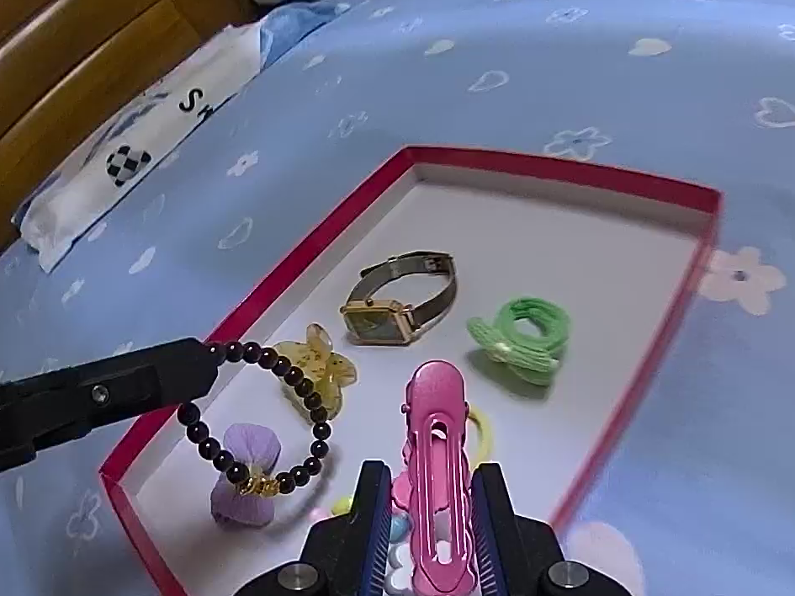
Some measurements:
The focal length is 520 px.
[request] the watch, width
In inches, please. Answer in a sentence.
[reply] I'd say 2.6 inches.
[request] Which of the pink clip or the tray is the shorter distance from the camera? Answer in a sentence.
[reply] The pink clip is closer to the camera.
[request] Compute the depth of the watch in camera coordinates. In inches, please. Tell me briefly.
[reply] About 10.2 inches from the camera.
